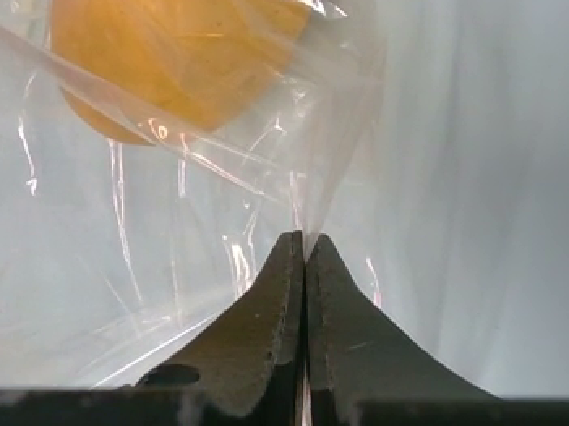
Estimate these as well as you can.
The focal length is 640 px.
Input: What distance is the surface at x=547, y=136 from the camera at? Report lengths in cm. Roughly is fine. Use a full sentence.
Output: The surface at x=547, y=136 sits 18 centimeters from the camera.
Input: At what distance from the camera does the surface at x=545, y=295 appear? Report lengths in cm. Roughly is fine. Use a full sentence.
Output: The surface at x=545, y=295 has a depth from the camera of 18 centimeters.
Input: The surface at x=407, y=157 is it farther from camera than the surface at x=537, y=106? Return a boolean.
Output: true
